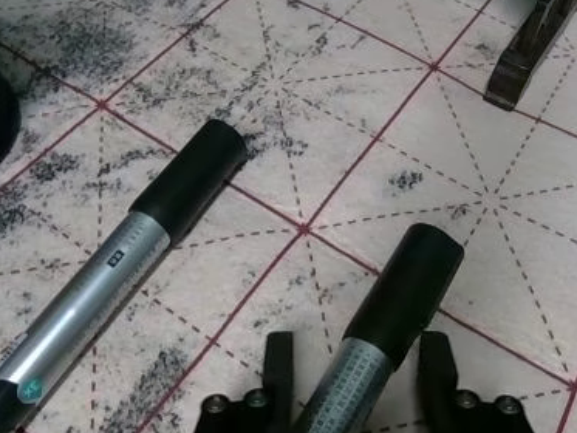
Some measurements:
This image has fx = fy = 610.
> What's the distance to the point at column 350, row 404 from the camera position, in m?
0.167 meters.
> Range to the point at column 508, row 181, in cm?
22.5 centimeters.
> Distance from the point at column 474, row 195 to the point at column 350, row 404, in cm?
9.5 centimeters.
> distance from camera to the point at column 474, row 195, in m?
0.221 meters.
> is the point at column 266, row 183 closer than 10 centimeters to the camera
Nope.
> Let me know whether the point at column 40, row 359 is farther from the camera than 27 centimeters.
Nope.
